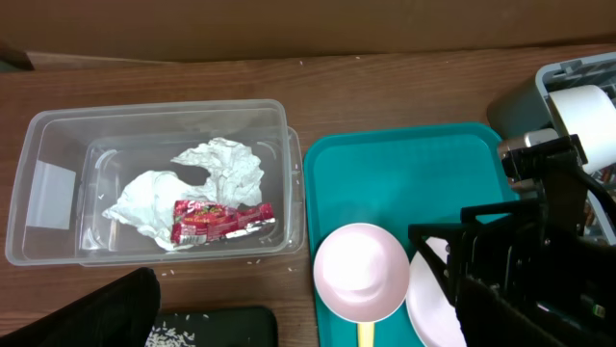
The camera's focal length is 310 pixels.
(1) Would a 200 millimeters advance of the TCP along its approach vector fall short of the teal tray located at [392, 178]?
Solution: yes
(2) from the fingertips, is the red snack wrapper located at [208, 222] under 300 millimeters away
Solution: no
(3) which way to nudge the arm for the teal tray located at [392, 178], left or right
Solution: right
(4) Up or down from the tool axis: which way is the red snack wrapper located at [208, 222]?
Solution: down
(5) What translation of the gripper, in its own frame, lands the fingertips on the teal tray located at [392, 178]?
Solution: right 122 millimeters / down 139 millimeters / forward 345 millimeters
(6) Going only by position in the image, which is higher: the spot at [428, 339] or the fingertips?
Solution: the fingertips
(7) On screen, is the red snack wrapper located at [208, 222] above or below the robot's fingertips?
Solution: above
